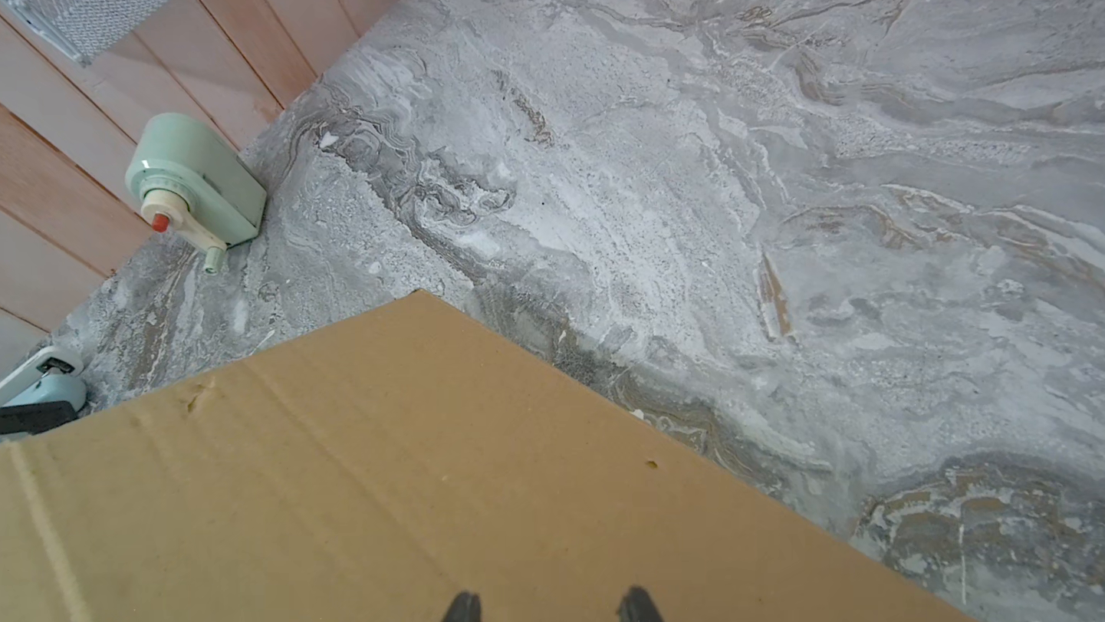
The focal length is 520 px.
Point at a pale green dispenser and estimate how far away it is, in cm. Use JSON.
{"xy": [197, 194], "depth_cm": 38.3}
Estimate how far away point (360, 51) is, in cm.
54.5
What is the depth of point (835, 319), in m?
0.252
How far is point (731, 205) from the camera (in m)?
0.305
